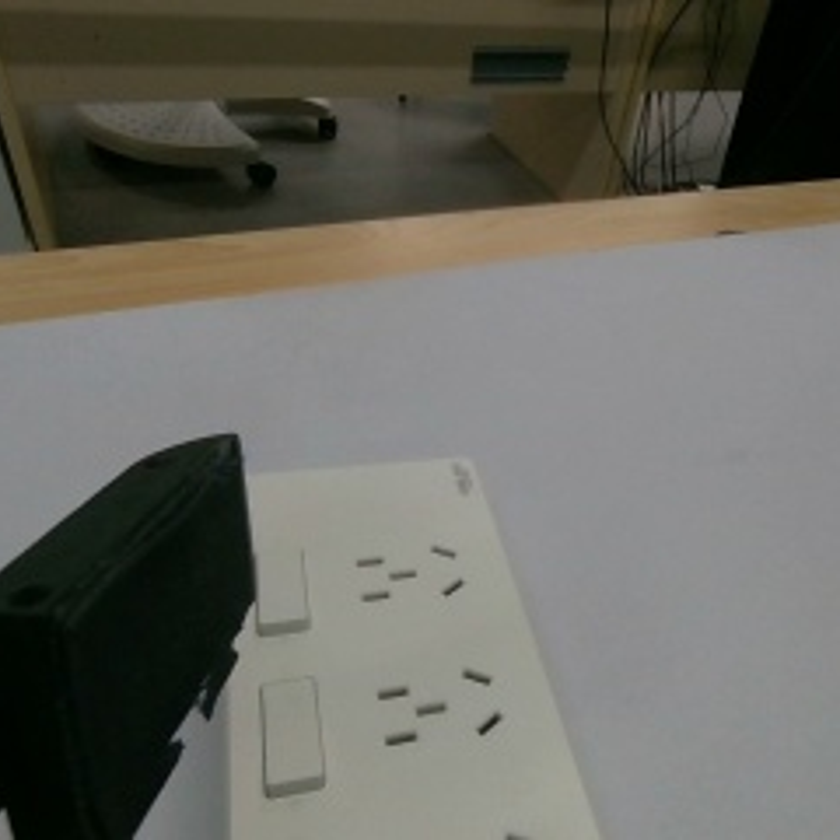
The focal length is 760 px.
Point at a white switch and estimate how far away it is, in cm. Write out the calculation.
Position in the image: (292, 705)
Edges: (290, 680), (294, 792)
Size in the image = sqrt((294 - 290)^2 + (792 - 680)^2) = 112 px
Real size ≈ 2.8 cm
Distance = focal length * real size / size in the image = 760 * 2.8 / 112 = 19.0 cm
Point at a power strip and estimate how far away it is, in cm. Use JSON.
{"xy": [400, 740], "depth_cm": 19.2}
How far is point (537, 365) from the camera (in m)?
0.361
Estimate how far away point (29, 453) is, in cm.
27.4
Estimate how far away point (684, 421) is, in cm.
34.5
